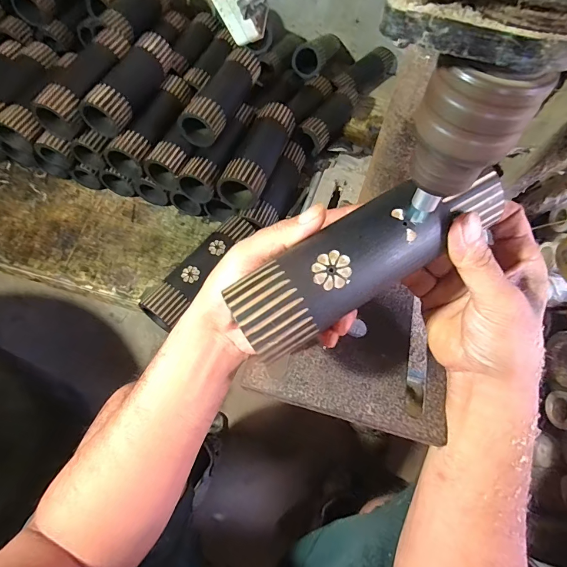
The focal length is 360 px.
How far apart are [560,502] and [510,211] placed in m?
0.453

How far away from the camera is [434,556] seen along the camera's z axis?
0.262 meters

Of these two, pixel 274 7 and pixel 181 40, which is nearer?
pixel 181 40

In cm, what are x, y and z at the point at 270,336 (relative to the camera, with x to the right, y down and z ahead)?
(-0.7, 3.0, 20.5)

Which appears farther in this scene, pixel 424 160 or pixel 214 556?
pixel 214 556

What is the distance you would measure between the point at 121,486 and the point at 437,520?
23.6cm

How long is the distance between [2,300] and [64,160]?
0.672m

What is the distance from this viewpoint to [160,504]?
28.9 centimetres

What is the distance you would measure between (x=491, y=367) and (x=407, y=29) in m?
0.205

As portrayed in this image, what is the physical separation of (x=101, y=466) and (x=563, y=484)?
55.2 cm

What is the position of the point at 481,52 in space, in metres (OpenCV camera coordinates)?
(0.060, -0.070, 0.110)

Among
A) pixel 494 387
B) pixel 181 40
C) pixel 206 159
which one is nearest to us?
pixel 494 387

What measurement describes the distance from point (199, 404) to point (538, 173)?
528 millimetres

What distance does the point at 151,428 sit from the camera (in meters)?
0.276

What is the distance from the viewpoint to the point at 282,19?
75.5 centimetres

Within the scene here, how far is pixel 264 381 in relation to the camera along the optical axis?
0.284m

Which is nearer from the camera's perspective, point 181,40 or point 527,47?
point 527,47

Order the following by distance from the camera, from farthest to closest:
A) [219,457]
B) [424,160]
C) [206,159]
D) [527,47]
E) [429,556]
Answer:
[219,457], [206,159], [429,556], [424,160], [527,47]

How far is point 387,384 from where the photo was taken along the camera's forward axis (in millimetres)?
289

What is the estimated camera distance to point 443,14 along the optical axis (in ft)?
0.347

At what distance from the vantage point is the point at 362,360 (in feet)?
0.982

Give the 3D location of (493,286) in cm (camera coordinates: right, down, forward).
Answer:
(12.4, 0.2, 21.5)

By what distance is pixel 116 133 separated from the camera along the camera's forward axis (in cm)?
50.5
